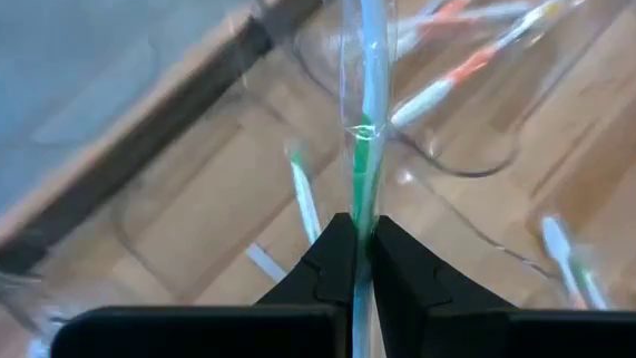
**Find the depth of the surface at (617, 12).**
Roughly 30.2 cm.

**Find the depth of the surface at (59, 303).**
Roughly 24.3 cm.

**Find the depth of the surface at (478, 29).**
Roughly 28.6 cm.

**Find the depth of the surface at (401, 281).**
Roughly 6.8 cm.

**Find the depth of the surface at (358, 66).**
Roughly 28.1 cm.

